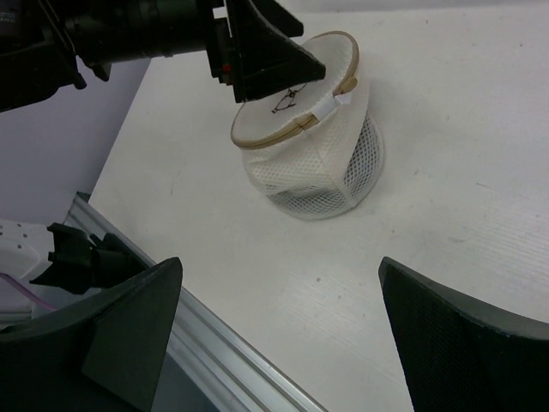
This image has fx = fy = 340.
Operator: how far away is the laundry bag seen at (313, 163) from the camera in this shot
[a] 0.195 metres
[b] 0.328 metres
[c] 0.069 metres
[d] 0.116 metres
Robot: b
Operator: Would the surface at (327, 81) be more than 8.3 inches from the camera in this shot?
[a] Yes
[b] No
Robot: a
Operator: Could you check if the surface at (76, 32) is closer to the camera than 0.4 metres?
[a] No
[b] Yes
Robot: b
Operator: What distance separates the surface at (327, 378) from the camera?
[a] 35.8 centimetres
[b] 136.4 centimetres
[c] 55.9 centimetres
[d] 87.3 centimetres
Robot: a
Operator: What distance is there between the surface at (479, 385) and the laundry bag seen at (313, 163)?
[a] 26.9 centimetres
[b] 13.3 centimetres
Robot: a
